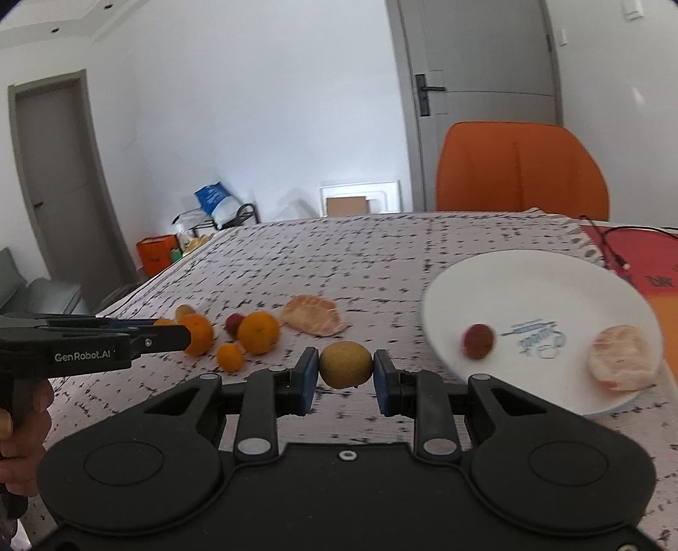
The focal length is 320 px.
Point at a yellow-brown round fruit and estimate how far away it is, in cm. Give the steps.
Pixel: (345, 363)
Endpoints: (343, 340), (348, 387)
Apparent span = √((348 - 343)² + (387 - 340)²) = 47 px
Physical span ≈ 1.9 cm
Depth = focal length × physical span / apparent span = 320 × 1.9 / 47 = 12.9 cm
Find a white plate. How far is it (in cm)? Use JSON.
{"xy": [530, 280], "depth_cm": 27.5}
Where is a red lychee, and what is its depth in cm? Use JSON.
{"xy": [479, 341], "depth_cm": 21.4}
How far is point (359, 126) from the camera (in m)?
1.603
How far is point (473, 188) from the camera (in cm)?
68.2
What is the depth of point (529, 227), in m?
0.413
